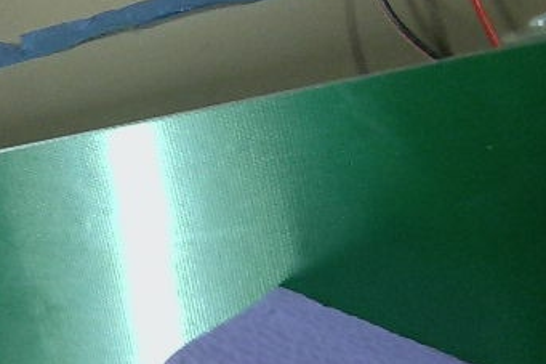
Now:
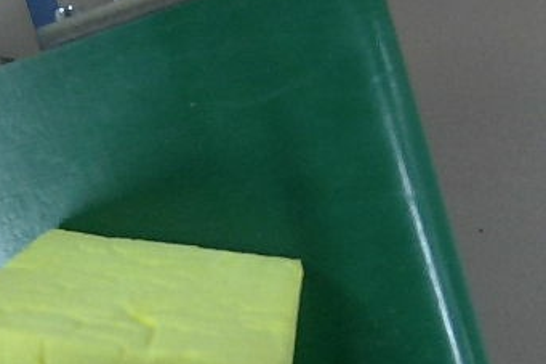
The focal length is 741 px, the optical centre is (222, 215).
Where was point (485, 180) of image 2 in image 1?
out of view
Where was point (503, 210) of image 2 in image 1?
out of view
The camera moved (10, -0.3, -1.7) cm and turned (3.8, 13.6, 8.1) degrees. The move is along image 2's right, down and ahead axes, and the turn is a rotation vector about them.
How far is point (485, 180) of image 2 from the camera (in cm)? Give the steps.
In image 1: out of view, so can't triangulate
Depth ≈ 22.9 cm
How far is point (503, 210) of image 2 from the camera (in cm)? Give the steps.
In image 1: out of view, so can't triangulate
Depth ≈ 23.0 cm
